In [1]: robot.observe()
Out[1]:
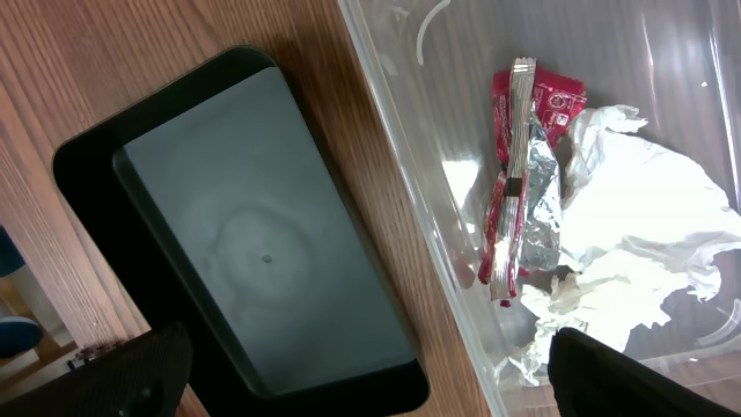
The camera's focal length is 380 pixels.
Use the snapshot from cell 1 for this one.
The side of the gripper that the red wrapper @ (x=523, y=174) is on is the right.
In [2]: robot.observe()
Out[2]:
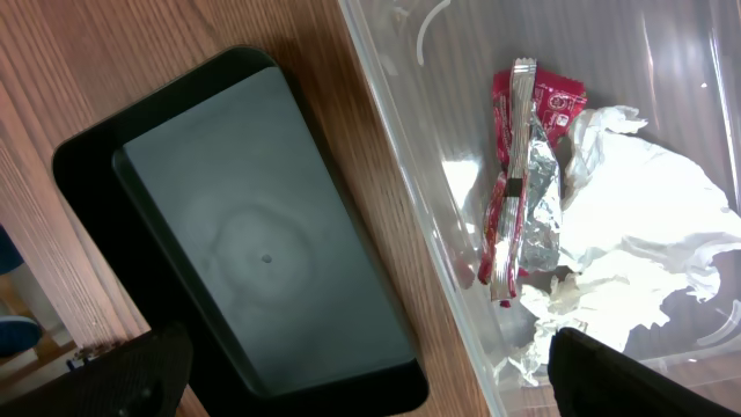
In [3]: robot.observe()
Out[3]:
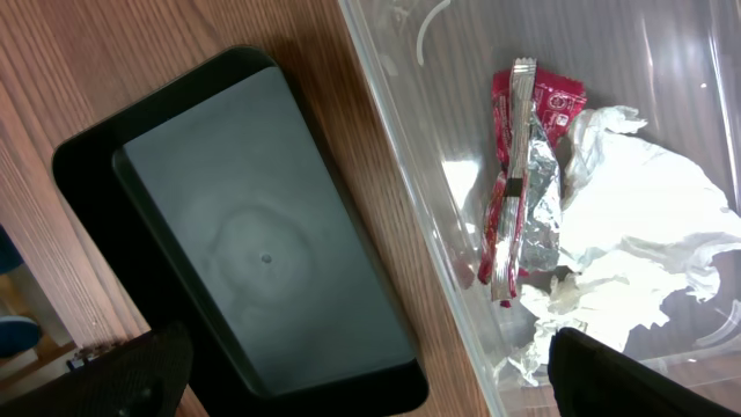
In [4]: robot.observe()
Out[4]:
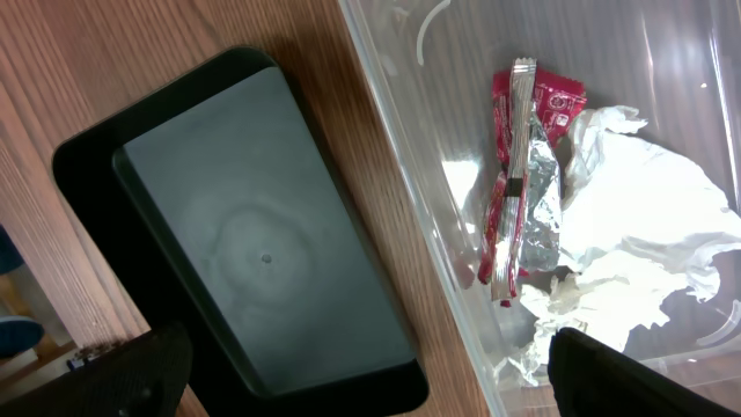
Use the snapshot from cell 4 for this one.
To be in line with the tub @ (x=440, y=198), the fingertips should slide 4.9 cm right.
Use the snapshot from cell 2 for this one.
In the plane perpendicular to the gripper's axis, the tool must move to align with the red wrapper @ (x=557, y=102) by 9.7 cm right and 3.7 cm up.
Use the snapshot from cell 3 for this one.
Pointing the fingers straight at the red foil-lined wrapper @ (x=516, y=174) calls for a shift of 7.5 cm right and 0.4 cm up.
